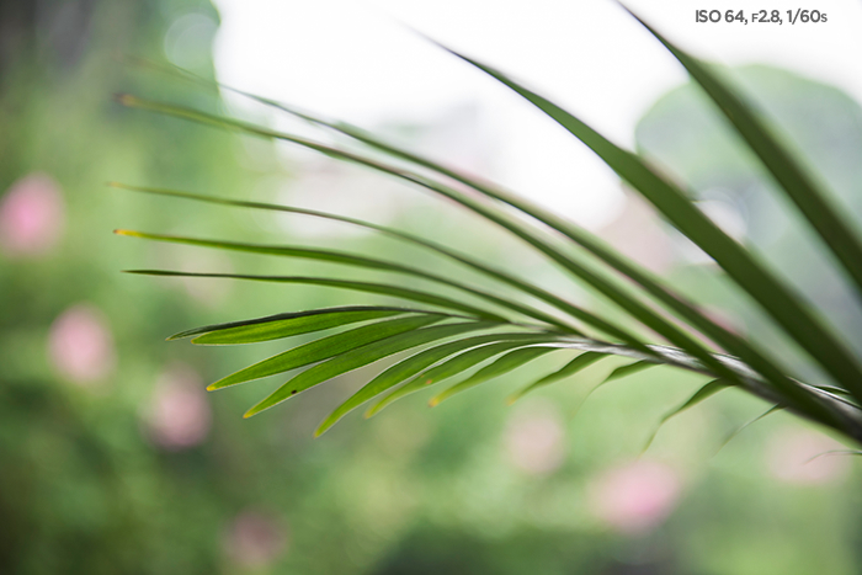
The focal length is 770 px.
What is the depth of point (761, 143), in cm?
21.3
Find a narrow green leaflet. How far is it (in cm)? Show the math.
Location: (578, 238)
Edges: (203, 80), (839, 425)
Apparent size = √((839 - 203)² + (425 - 80)²) = 724 px
Actual size ≈ 23.8 cm
Depth = focal length · actual size / apparent size = 770 · 23.8 / 724 = 25.3 cm
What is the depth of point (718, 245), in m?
0.23
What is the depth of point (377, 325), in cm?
30.2
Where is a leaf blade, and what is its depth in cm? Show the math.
Location: (362, 358)
Edges: (244, 415), (490, 324)
Apparent size = √((490 - 244)² + (415 - 324)²) = 262 px
Actual size ≈ 10.4 cm
Depth = focal length · actual size / apparent size = 770 · 10.4 / 262 = 30.6 cm
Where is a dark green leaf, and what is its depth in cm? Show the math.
Location: (355, 262)
Edges: (118, 229), (576, 333)
Apparent size = √((576 - 118)² + (333 - 229)²) = 470 px
Actual size ≈ 18.5 cm
Depth = focal length · actual size / apparent size = 770 · 18.5 / 470 = 30.3 cm
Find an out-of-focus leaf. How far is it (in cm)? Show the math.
Location: (406, 238)
Edges: (115, 182), (613, 326)
Apparent size = √((613 - 115)² + (326 - 182)²) = 518 px
Actual size ≈ 21.3 cm
Depth = focal length · actual size / apparent size = 770 · 21.3 / 518 = 31.7 cm
